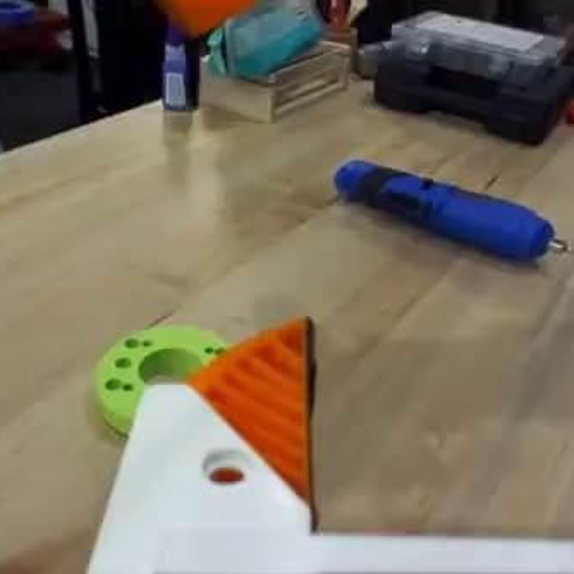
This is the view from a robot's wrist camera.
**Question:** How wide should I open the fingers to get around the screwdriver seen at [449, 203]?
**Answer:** ~4.7 cm

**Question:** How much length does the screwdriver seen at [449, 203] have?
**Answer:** ~22.3 cm

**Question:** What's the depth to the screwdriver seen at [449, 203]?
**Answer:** ~55.0 cm

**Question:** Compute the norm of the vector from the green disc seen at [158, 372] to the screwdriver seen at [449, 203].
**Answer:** ~29.8 cm

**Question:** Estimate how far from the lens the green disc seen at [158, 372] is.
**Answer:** ~40.2 cm

